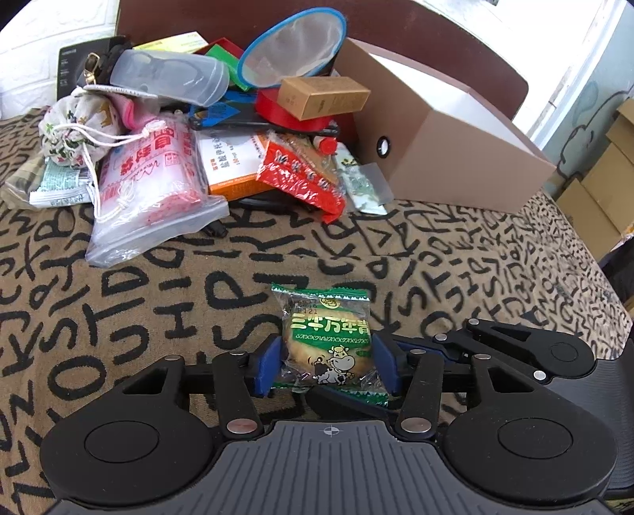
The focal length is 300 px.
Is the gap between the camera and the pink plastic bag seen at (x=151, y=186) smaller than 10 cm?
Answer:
no
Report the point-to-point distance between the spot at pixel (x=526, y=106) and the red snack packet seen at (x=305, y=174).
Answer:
roughly 83.2 cm
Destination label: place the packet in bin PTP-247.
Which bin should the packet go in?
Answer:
The packet should go in bin PTP-247.
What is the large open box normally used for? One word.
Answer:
Storage
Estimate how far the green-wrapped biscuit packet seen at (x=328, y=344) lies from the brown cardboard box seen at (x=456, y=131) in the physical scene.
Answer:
roughly 24.1 cm
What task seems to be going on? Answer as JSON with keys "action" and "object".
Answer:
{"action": "grasping", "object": "green and clear snack packet"}
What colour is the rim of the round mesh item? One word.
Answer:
Blue
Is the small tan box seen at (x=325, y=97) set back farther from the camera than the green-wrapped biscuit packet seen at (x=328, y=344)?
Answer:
yes
